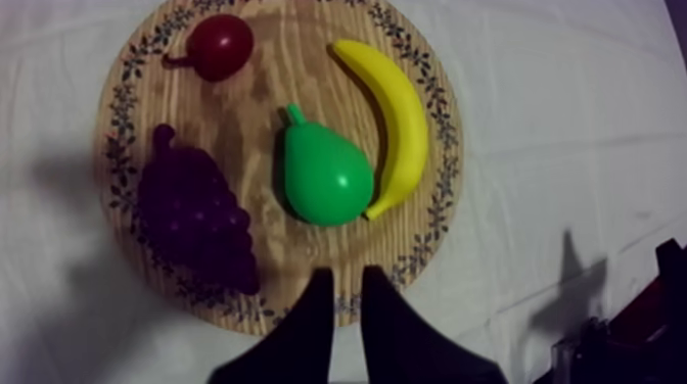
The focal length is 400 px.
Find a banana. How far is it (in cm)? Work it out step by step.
Location: (380, 74)
Opposite edges: (372, 47), (402, 201)
Size in pixels = sqrt((402 - 372)^2 + (201 - 47)^2) = 157 px
True size: about 13.6 cm
Depth = focal length * true size / size in pixels = 400 * 13.6 / 157 = 34.6 cm
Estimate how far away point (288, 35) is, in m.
0.332
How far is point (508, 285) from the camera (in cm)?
40.8
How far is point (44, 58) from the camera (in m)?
0.258
